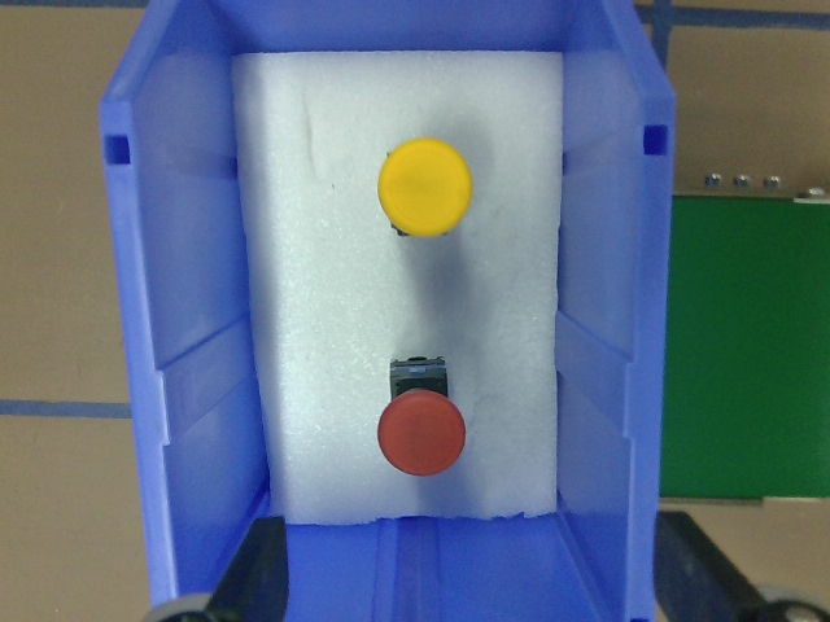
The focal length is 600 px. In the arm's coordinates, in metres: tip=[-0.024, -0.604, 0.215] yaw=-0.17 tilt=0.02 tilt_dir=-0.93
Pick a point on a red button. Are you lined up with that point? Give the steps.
Red button: pixel (422, 430)
Going straight down, the gripper lands at: (446, 418)
Offset right in the picture ≈ -0.010 m
Offset up in the picture ≈ -0.006 m
Picture right, in the arm's axes = (cos(yaw), sin(yaw)) = (cos(-0.17), sin(-0.17)) = (0.986, -0.169)
Picture up, in the arm's axes = (-sin(yaw), cos(yaw)) = (0.169, 0.986)
Move = offset right * picture right + offset up * picture up = -0.010 * (0.986, -0.169) + (-0.006) * (0.169, 0.986) = (-0.011, -0.004) m
New position = tip + move = (-0.024, -0.604) + (-0.011, -0.004) = (-0.035, -0.608) m
Length of the move = sqrt((-0.011)^2 + (-0.004)^2) = 0.012 m
Lined up (within 0.02 m)? 0.012 < 0.02, so yes
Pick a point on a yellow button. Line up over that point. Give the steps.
Yellow button: pixel (424, 182)
Going straight down, the gripper lands at: (446, 418)
Offset right in the picture ≈ -0.007 m
Offset up in the picture ≈ 0.099 m
Picture right, in the arm's axes = (cos(yaw), sin(yaw)) = (cos(-0.17), sin(-0.17)) = (0.986, -0.169)
Picture up, in the arm's axes = (-sin(yaw), cos(yaw)) = (0.169, 0.986)
Move = offset right * picture right + offset up * picture up = -0.007 * (0.986, -0.169) + 0.099 * (0.169, 0.986) = (0.010, 0.099) m
New position = tip + move = (-0.024, -0.604) + (0.010, 0.099) = (-0.014, -0.505) m
Length of the move = sqrt(0.010^2 + 0.099^2) = 0.100 m
Lined up already (within 0.02 m)? 0.100 >= 0.02, so no
